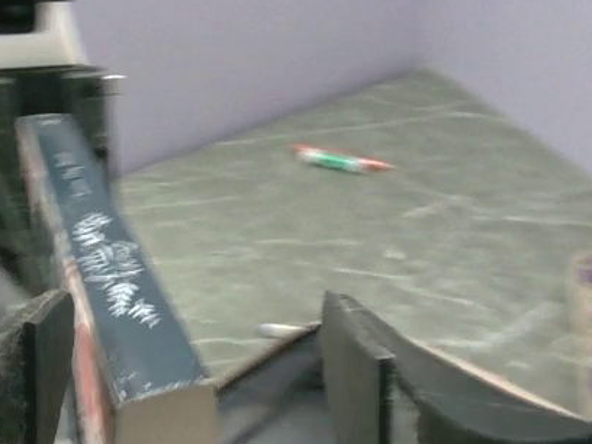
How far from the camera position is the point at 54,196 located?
8.44 inches

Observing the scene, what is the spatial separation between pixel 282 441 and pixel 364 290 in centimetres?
20.9

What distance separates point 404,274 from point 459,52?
0.422m

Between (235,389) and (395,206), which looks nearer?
(235,389)

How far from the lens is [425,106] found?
94.8cm

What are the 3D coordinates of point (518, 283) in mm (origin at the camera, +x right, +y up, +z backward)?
(230, -65, -688)

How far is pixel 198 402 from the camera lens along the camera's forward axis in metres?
0.137

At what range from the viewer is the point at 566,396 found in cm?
58.5

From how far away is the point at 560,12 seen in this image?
0.773 m

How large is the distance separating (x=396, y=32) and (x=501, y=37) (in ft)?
0.578

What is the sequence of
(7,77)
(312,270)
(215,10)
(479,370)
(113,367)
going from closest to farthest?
(479,370) < (113,367) < (7,77) < (312,270) < (215,10)

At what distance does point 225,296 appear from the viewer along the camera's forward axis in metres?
0.706

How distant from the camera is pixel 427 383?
0.097m

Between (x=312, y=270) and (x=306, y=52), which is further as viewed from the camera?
(x=306, y=52)

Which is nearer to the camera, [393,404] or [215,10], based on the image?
[393,404]

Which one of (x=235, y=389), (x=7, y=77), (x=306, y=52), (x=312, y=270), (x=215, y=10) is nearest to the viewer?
(x=7, y=77)

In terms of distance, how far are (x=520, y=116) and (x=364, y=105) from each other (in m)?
0.215

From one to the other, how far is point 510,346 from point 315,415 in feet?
0.677

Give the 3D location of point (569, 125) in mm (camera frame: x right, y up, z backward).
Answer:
(334, 119, -818)

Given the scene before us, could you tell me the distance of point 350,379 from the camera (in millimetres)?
134

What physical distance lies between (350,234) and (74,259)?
23.58 inches

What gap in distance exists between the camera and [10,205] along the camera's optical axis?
0.941 ft

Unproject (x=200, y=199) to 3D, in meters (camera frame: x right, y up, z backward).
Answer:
(-0.129, 0.030, -0.836)
